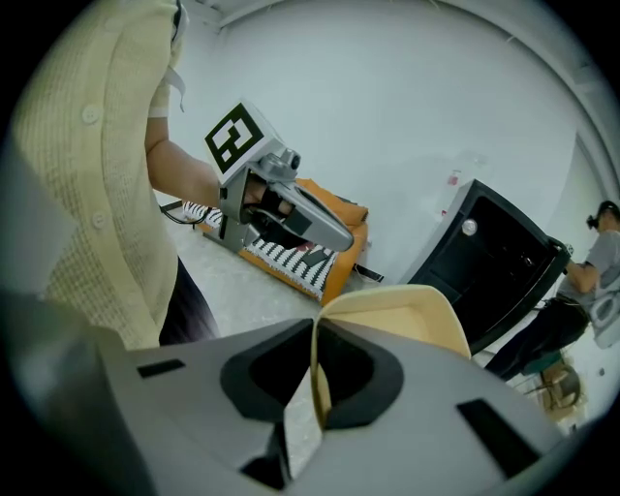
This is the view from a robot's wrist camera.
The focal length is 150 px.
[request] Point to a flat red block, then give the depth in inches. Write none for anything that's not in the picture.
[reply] none
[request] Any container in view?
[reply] yes
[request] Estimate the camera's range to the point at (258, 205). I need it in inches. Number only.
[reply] 5.8
